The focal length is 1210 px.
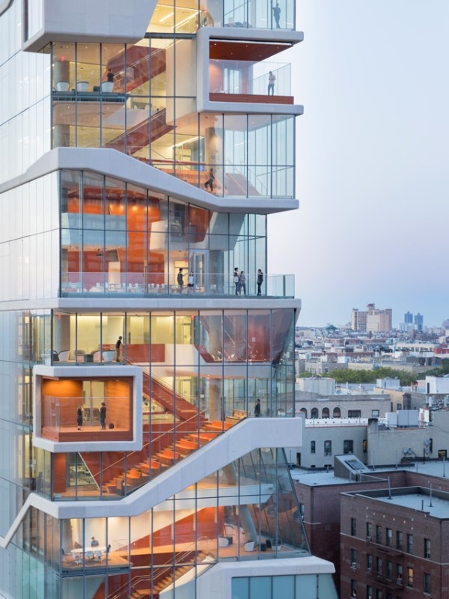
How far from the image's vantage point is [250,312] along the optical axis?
50.4 metres

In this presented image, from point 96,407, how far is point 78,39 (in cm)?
1472

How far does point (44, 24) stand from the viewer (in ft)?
158

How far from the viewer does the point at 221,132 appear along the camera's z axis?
167 feet

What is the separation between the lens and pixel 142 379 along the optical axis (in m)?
48.6

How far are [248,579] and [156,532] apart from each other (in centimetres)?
424

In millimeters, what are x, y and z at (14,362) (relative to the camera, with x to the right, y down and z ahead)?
(-9330, 2777, 54000)

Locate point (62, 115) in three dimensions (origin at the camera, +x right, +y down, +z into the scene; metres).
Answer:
(-6.55, -7.42, 49.09)

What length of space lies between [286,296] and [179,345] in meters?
5.37

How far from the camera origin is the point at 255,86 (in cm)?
5103

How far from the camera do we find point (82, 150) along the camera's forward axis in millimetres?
47531

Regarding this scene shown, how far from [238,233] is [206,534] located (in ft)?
41.8

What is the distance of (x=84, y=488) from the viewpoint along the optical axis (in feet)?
159

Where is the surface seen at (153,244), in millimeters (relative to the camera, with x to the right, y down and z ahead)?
(-2925, -2251, 49719)

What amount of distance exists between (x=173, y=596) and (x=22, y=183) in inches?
733

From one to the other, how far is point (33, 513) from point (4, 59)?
20.8 m

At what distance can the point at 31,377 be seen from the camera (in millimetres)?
51688

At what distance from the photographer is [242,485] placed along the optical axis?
5028 cm
